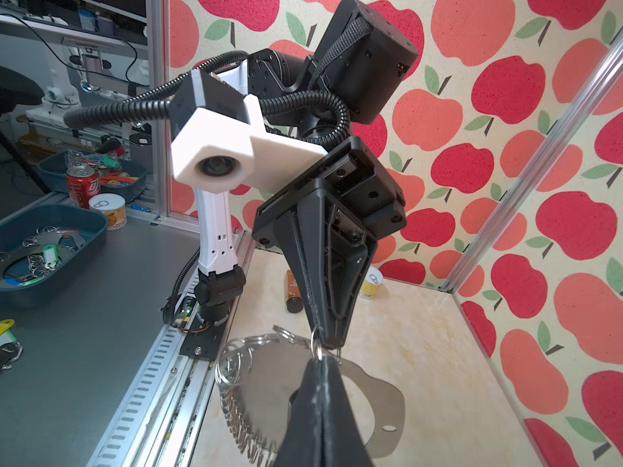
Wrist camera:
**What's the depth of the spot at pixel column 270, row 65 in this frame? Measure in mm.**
Along the camera's viewing axis, the spot at pixel column 270, row 65 is 246 mm out.

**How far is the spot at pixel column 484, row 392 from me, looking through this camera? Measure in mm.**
From where the picture was taken, the spot at pixel column 484, row 392 is about 656 mm away.

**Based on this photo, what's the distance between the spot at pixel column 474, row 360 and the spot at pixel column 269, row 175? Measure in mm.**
The distance separating the spot at pixel column 474, row 360 and the spot at pixel column 269, row 175 is roughly 816 mm.

